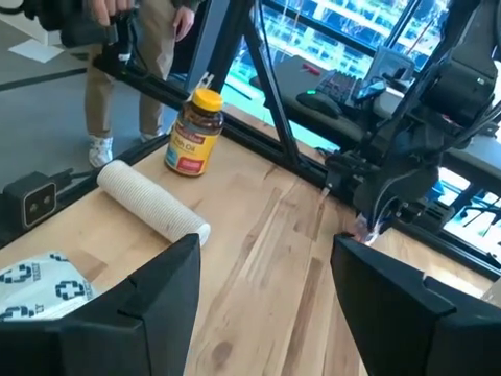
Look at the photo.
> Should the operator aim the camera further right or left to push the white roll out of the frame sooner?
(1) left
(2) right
(2)
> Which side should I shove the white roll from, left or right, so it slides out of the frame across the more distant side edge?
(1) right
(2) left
(2)
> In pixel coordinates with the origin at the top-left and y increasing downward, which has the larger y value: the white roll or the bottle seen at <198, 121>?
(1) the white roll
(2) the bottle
(1)
